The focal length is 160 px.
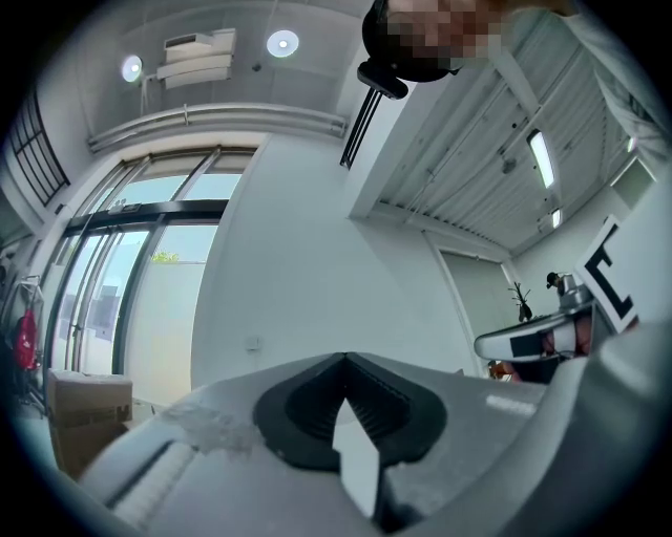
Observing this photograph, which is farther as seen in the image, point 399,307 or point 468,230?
point 468,230

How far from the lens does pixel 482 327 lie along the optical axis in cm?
172.1

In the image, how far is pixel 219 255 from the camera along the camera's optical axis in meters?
0.961

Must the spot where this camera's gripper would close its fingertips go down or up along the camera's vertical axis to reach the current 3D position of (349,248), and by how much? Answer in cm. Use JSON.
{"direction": "up", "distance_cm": 26.5}

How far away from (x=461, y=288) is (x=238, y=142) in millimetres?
4486

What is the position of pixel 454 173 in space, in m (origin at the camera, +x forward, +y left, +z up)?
(1.359, -1.260, 1.093)

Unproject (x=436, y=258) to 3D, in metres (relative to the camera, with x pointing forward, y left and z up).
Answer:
(1.752, -1.170, 0.165)

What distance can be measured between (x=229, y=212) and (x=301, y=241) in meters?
0.703

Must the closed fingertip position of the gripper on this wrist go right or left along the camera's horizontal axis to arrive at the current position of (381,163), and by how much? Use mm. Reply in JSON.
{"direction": "right", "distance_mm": 317}

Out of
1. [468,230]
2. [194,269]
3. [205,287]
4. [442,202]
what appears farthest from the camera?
[468,230]

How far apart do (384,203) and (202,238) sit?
2.033 m

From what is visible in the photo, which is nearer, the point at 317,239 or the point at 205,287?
the point at 205,287

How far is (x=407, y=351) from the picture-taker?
106.0cm

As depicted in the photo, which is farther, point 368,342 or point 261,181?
point 261,181

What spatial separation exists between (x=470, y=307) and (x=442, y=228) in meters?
1.196

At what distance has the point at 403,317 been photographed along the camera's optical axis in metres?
1.198

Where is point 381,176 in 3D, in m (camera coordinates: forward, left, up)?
(1.189, -0.349, 0.803)

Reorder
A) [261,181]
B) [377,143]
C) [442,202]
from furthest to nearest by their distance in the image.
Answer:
[442,202]
[261,181]
[377,143]

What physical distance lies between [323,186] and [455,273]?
2173 mm

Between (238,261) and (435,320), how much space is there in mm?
1687

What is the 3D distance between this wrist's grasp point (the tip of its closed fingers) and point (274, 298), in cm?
96.7

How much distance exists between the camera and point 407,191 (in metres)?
1.604

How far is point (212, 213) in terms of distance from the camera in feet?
4.462

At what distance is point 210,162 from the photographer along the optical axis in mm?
1936

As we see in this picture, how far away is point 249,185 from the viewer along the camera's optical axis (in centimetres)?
139.4

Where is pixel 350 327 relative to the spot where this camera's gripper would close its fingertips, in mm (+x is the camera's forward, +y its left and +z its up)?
(919, -60, -323)

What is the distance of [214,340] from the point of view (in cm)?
72.9
